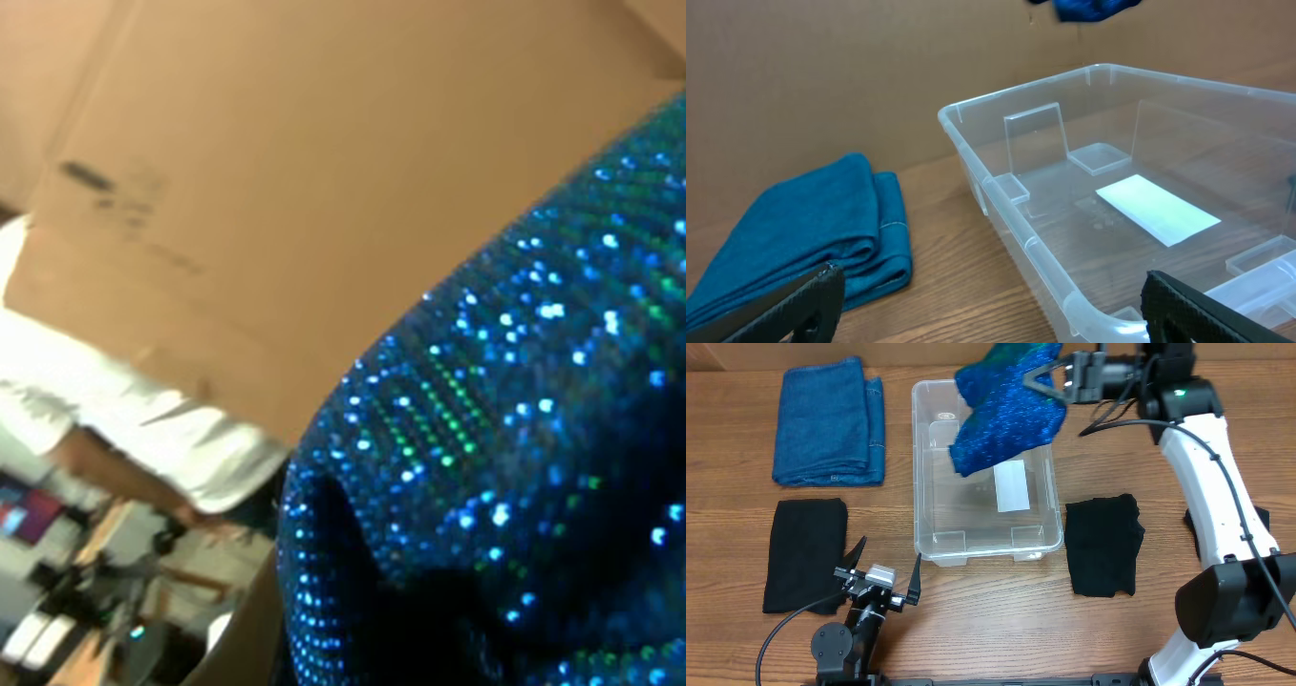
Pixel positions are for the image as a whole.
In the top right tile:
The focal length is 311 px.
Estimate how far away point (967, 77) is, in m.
0.574
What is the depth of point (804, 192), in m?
0.466
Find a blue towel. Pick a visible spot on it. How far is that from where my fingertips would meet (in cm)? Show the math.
Where the fingertips would meet: at (989, 281), depth ≈ 9.5 cm
Blue towel: at (811, 237), depth ≈ 35.4 cm
Ahead = object depth - fingertip depth = 35.4 - 9.5 = 25.9 cm
Right of the fingertips ≈ -20.8 cm
Down from the fingertips ≈ 4.2 cm
Total distance = √(ahead² + right² + down²) = √(25.9² + (-20.8)² + 4.2²) = 33.5 cm
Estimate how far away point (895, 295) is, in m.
0.326
